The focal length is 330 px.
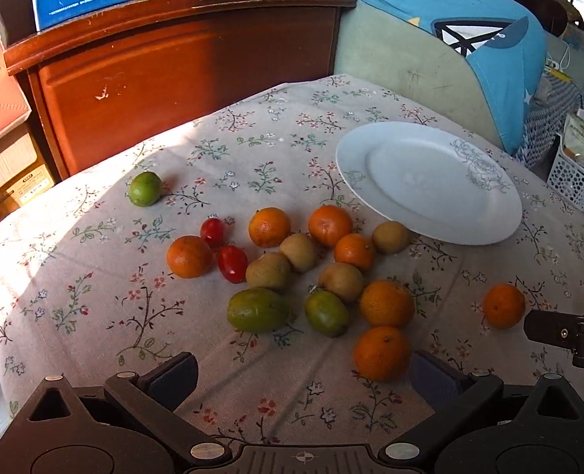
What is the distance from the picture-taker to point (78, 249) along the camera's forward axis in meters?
0.24

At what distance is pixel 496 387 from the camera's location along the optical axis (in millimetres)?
75

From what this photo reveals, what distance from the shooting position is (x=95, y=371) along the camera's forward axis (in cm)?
16.9

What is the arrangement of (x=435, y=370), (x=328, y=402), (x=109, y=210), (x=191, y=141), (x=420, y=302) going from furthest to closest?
(x=191, y=141)
(x=109, y=210)
(x=420, y=302)
(x=328, y=402)
(x=435, y=370)

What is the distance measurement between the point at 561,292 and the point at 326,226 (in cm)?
23.3

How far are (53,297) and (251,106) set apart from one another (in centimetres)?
32.9

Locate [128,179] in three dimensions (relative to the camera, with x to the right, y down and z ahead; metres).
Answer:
(-0.168, -0.063, 0.311)

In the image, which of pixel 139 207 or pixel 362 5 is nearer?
pixel 139 207

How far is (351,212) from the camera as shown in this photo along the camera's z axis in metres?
0.29

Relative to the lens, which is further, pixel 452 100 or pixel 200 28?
pixel 452 100

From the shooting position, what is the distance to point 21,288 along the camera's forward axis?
205 millimetres

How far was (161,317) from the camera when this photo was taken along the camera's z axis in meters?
0.20

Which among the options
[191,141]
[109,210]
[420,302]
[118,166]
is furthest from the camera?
[191,141]

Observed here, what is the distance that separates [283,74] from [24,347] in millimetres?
474

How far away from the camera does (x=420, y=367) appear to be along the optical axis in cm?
12.1

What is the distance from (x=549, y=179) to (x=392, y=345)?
129.4 centimetres

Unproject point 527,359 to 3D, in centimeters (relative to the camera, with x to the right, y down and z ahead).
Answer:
(17.5, 8.6, 18.8)

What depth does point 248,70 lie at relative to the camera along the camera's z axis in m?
0.42

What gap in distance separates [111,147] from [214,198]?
17.3 centimetres

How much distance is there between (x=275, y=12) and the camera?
380 mm

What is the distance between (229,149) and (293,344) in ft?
0.77

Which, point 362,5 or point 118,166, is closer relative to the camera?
point 118,166

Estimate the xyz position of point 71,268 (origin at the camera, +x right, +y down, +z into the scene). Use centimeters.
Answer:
(-17.9, 2.0, 22.6)
